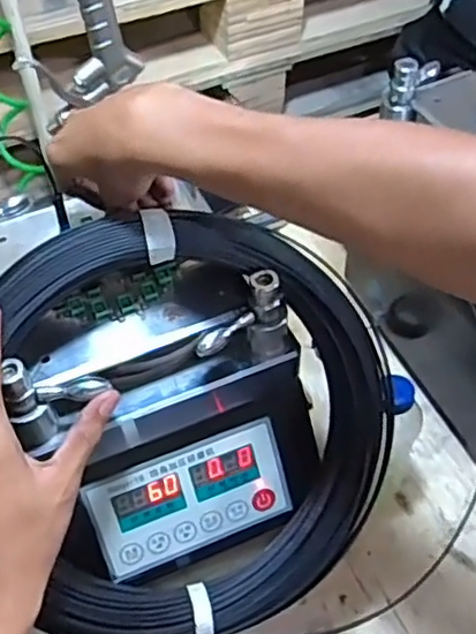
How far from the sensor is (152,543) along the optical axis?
0.523 m

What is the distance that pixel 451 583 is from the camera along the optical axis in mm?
620

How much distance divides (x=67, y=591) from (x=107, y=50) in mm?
420

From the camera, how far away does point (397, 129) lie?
32.1 cm

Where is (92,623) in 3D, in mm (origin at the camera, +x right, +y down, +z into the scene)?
(-102, 214, 468)

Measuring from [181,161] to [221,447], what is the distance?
235 mm

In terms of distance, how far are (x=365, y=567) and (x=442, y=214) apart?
42.8cm

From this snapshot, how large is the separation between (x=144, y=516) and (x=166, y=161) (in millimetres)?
271

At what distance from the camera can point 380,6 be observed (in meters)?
1.081

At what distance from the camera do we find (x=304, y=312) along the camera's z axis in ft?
1.616

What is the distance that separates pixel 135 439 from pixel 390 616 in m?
0.275

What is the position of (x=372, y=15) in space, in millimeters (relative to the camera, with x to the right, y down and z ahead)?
(201, -451, 1078)

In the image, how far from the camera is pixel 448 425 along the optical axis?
0.726m

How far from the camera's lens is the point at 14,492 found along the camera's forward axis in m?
0.400

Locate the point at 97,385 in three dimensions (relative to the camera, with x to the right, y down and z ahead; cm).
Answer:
(-9.2, 4.5, 44.4)

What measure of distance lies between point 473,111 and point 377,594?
0.433 meters

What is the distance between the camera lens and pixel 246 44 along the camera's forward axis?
39.88 inches

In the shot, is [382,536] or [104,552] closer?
[104,552]

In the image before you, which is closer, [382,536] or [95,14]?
[95,14]

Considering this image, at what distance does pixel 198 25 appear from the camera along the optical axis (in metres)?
1.070
